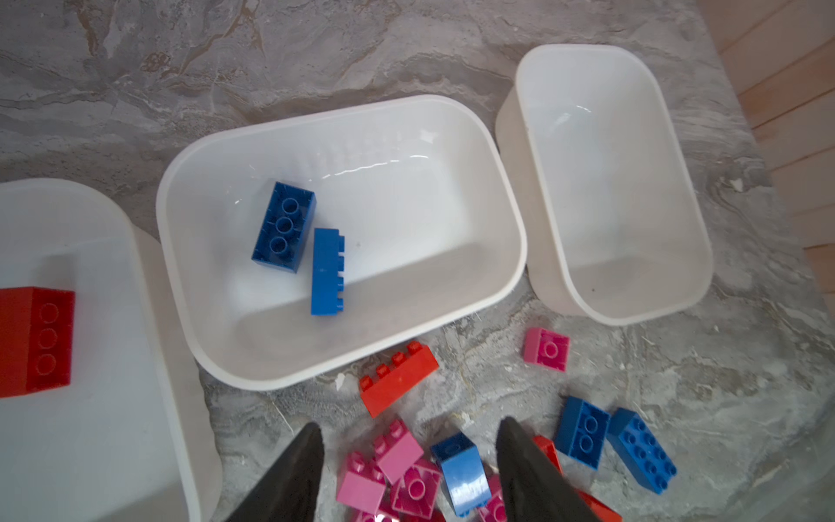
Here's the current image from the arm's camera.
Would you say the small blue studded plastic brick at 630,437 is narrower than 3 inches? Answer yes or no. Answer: Yes
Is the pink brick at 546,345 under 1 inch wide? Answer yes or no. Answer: No
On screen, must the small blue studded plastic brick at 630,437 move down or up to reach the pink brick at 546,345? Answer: Up
